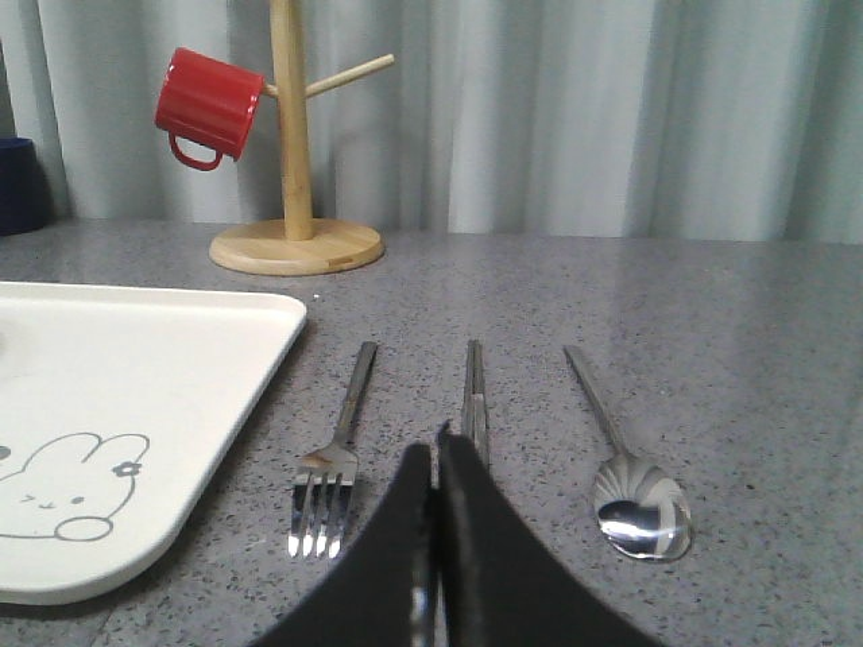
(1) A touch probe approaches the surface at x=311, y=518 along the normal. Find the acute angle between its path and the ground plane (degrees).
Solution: 55°
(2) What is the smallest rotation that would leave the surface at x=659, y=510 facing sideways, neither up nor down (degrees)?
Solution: 81°
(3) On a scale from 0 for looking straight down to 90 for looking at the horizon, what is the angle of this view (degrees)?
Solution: 67°
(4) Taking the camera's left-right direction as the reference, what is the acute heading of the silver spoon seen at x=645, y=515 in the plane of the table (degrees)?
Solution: 90°
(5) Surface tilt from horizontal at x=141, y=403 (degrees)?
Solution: 0°
